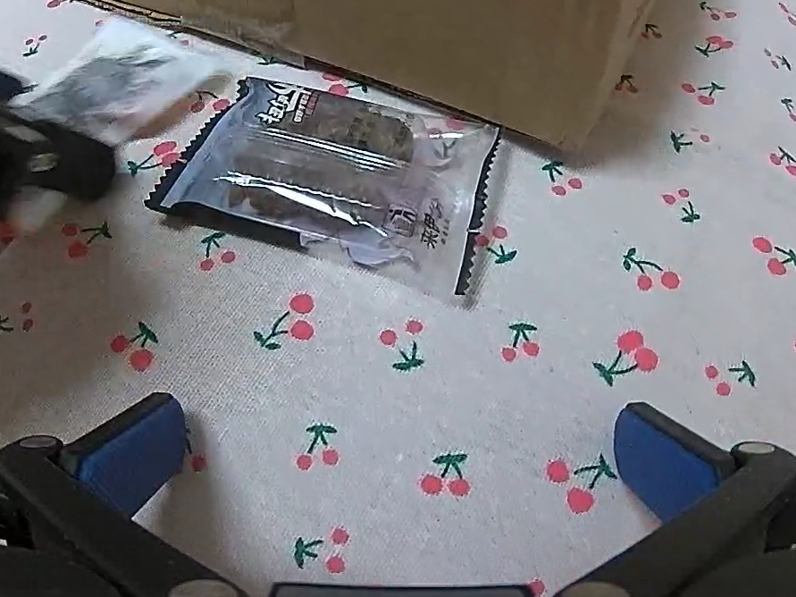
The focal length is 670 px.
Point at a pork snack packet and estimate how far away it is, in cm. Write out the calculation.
Position in the image: (381, 189)
Edge pixels: (184, 153), (483, 214)
Size in pixels = sqrt((483 - 184)^2 + (214 - 153)^2) = 305 px
Physical size ≈ 8.8 cm
Distance from the camera = focal length * physical size / size in pixels = 670 * 8.8 / 305 = 19.3 cm
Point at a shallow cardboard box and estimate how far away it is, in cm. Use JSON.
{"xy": [496, 7], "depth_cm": 16.4}
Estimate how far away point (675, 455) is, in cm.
10.5
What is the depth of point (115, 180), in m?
0.191
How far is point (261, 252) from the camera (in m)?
0.177
